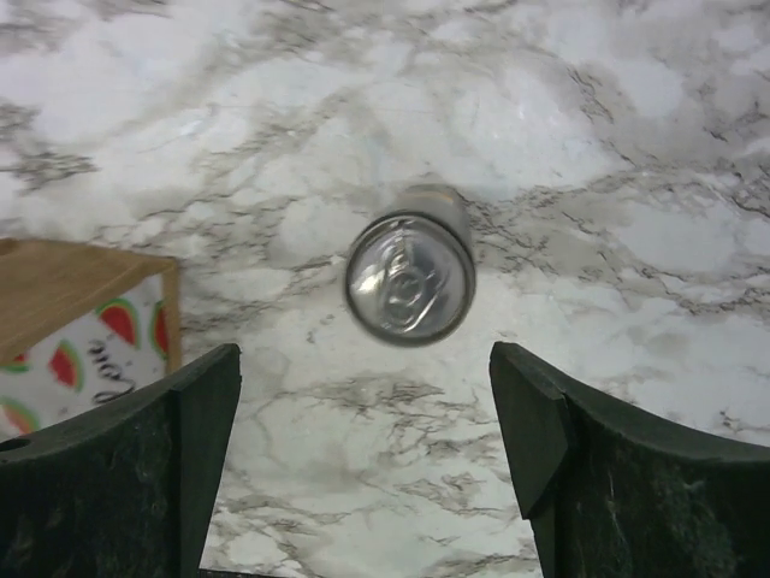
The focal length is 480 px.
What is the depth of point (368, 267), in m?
0.19
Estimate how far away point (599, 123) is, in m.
0.30
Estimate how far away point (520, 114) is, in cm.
30.2
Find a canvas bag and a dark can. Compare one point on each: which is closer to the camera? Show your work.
Canvas bag: pixel (89, 313), depth ≈ 29.2 cm
Dark can: pixel (410, 270), depth ≈ 18.8 cm
Comparison: 18.8 < 29.2
Answer: dark can
